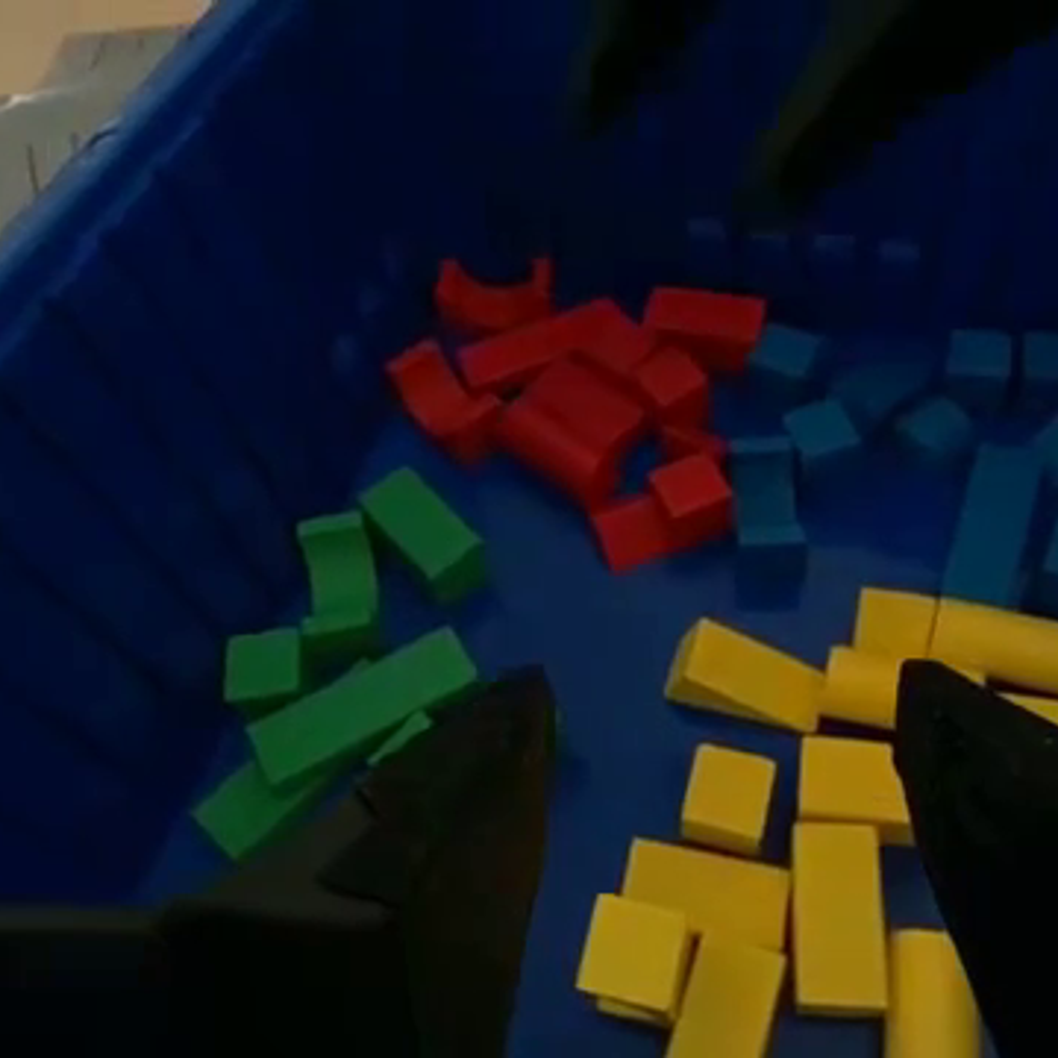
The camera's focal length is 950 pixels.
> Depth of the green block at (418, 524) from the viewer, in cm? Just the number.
42.9
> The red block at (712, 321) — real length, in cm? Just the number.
5.8
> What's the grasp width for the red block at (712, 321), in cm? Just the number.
3.7
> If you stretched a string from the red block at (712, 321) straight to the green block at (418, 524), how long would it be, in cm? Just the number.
17.6
